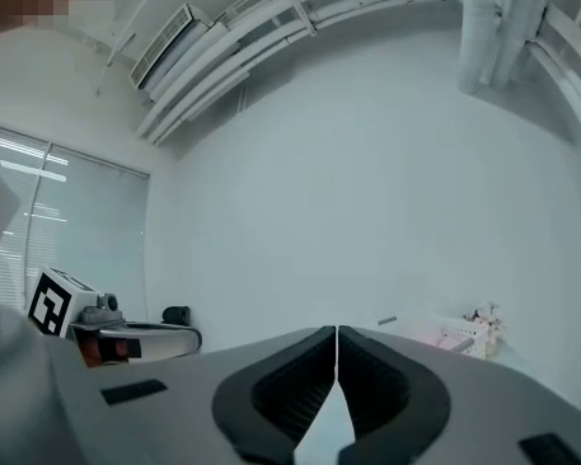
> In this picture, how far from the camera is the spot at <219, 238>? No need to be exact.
Roughly 148 centimeters
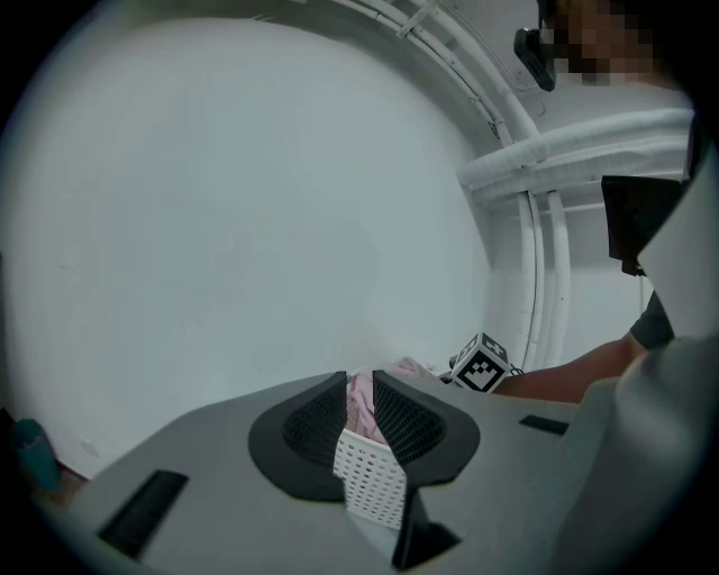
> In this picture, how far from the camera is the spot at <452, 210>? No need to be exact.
Roughly 82 centimeters
